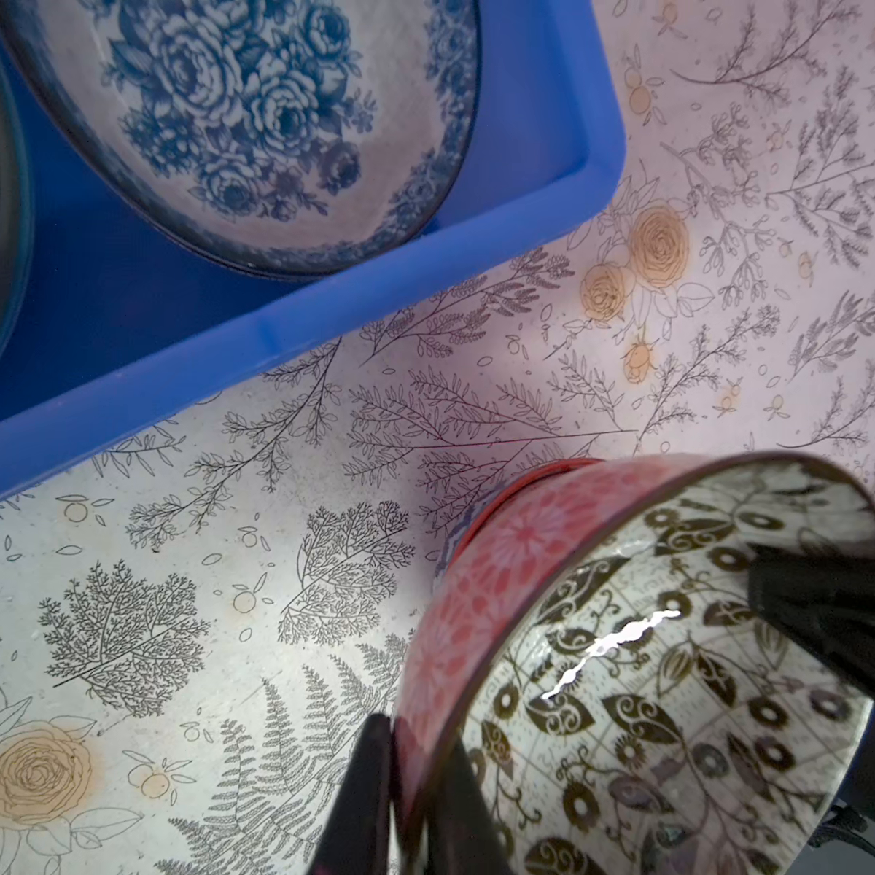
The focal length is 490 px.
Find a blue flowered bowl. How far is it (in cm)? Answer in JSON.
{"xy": [273, 122], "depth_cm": 16.0}
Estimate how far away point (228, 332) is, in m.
0.11
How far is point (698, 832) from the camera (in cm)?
12.9
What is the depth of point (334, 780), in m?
0.23
